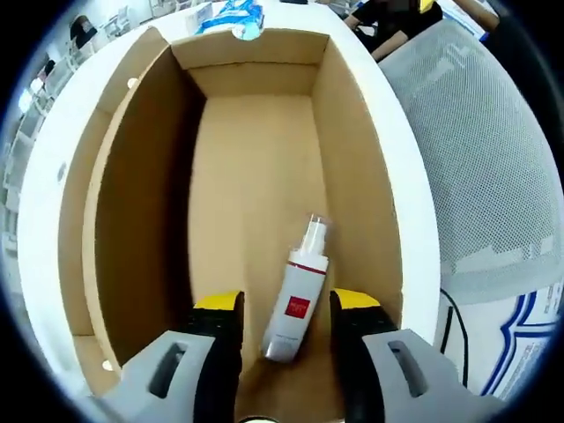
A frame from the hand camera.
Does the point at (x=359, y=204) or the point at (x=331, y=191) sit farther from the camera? The point at (x=331, y=191) is farther.
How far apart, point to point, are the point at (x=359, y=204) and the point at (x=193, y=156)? Around 154 mm.
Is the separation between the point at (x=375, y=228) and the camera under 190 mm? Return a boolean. True
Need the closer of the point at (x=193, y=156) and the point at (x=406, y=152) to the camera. I'd say the point at (x=193, y=156).
